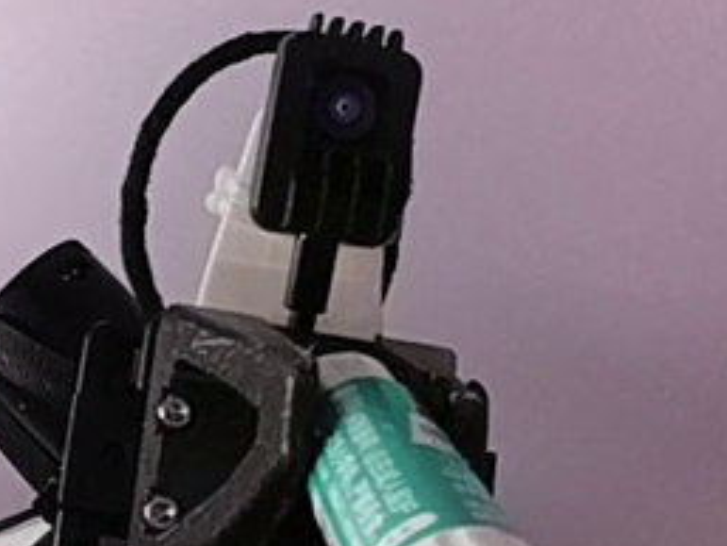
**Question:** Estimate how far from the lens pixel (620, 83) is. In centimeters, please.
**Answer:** About 64.5 cm.

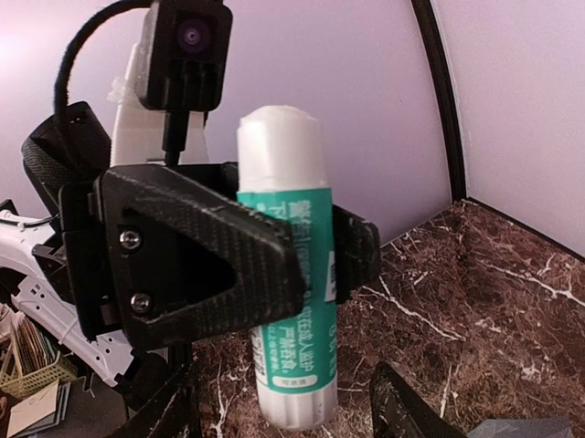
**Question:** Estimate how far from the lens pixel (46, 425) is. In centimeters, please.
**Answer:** About 44.7 cm.

